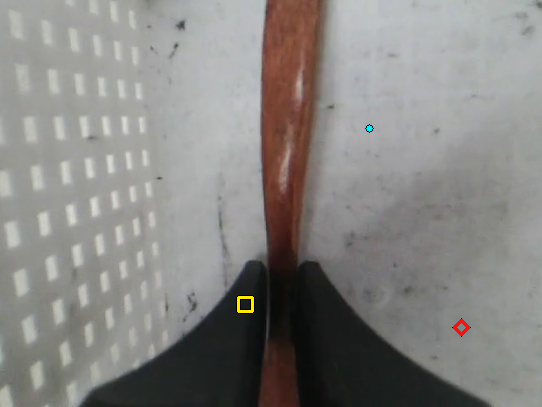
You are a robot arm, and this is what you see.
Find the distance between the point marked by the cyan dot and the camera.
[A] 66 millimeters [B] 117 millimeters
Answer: [B]
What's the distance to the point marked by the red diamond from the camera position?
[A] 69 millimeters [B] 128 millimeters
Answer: [B]
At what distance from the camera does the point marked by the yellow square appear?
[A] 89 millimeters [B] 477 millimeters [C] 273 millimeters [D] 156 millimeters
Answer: [A]
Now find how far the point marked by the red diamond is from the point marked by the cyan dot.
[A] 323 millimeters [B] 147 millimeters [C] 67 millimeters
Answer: [C]
